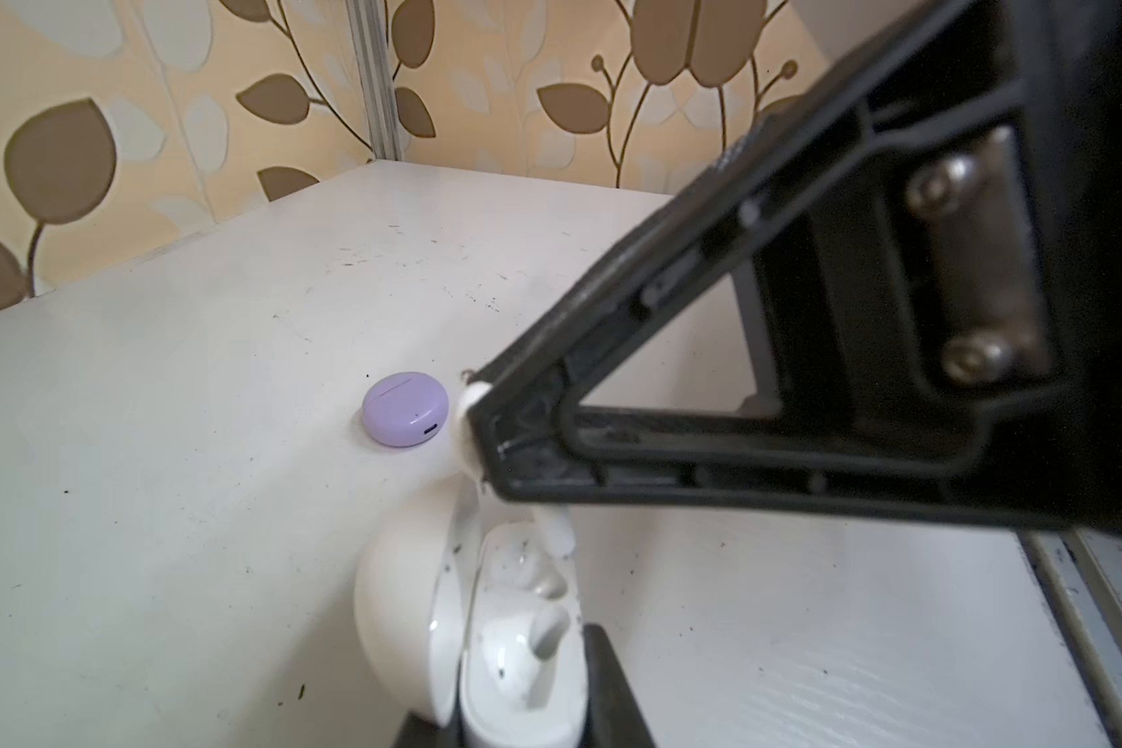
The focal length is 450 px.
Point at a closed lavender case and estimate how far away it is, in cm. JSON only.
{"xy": [405, 410], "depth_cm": 24.9}
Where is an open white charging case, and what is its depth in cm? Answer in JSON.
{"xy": [510, 675], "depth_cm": 7.0}
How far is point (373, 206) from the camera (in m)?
0.552
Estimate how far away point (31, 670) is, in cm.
17.0
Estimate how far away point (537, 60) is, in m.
0.617
